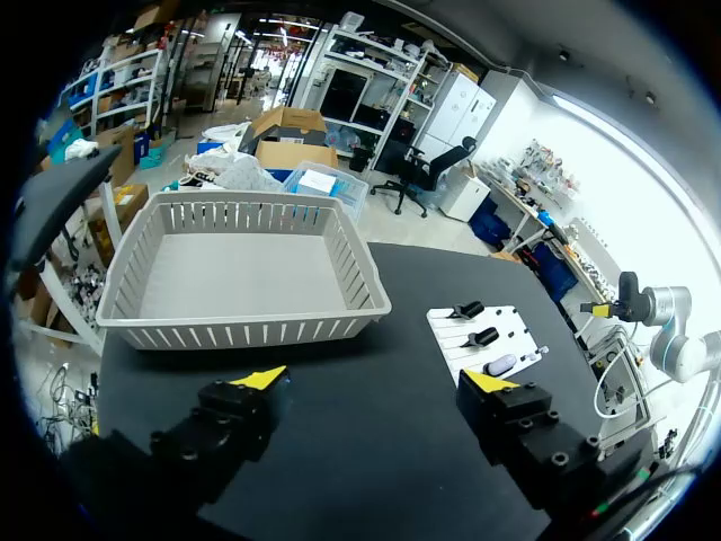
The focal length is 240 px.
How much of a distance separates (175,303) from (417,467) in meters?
0.373

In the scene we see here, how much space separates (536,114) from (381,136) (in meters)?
2.695

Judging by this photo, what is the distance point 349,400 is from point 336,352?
0.066 meters

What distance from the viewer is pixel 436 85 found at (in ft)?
7.678

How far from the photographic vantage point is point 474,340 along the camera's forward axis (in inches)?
14.23

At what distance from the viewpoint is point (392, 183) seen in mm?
2660

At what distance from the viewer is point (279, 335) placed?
9.44 inches

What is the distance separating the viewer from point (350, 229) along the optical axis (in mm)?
353

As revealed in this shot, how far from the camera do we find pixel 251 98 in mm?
2560

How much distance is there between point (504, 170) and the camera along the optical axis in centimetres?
288.8

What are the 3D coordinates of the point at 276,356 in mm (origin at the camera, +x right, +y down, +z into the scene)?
(-121, 87, 257)

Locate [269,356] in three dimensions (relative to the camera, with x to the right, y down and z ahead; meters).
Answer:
(-0.128, 0.087, 0.254)

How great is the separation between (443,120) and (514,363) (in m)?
3.349

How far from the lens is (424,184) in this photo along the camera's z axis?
2449 mm

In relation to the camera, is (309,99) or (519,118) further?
(519,118)

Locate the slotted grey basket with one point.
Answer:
[242,327]

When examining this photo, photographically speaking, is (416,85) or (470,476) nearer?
(470,476)

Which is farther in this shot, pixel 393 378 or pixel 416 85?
pixel 416 85
